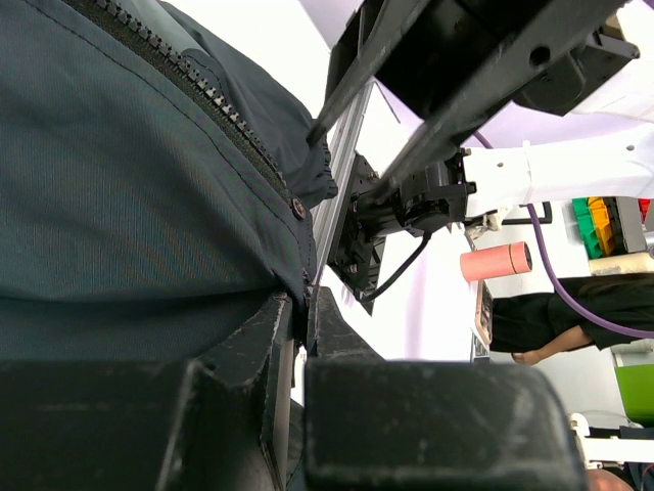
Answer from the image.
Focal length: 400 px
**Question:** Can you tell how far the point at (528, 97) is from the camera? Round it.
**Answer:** Somewhere near 10 inches.

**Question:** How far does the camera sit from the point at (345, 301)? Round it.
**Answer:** Somewhere near 19 inches.

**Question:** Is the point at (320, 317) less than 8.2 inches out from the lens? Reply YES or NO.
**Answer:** YES

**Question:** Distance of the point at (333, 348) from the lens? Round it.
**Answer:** About 3 inches.

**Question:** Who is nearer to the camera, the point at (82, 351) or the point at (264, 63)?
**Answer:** Closer: the point at (82, 351)

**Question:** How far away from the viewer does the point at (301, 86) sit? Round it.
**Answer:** I'd say 20 inches.

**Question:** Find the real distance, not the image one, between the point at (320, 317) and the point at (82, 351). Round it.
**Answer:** It comes to 3 inches.

